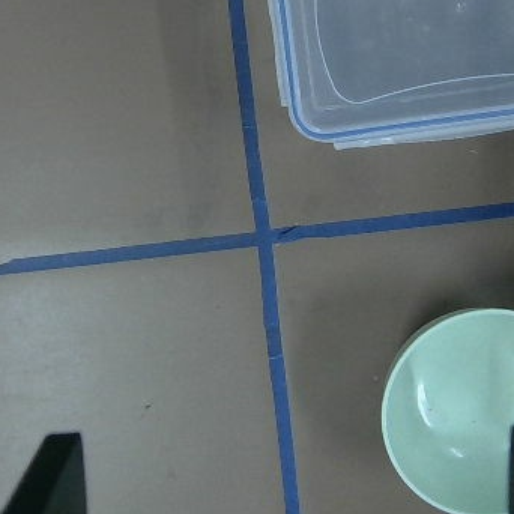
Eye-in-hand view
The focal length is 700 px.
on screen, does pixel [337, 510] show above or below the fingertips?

below

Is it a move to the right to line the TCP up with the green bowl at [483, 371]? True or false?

true

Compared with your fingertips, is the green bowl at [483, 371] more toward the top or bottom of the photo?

top

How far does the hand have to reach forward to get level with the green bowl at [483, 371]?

approx. 31.3 centimeters

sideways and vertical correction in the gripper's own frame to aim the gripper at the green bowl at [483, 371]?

right 15.4 centimeters, down 10.1 centimeters

